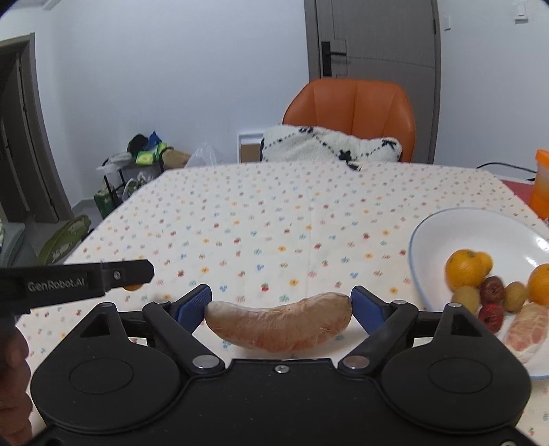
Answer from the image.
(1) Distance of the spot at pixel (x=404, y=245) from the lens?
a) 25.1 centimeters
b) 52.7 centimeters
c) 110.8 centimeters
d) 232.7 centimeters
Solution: a) 25.1 centimeters
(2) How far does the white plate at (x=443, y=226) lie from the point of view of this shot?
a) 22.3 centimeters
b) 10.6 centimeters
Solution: a) 22.3 centimeters
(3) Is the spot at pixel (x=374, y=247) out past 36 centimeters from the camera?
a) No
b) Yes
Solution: a) No
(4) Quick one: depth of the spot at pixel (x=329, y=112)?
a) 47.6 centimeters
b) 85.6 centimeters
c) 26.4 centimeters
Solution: b) 85.6 centimeters
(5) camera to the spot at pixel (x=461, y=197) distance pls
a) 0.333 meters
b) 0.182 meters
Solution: a) 0.333 meters
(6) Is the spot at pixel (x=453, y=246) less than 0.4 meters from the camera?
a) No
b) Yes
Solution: b) Yes
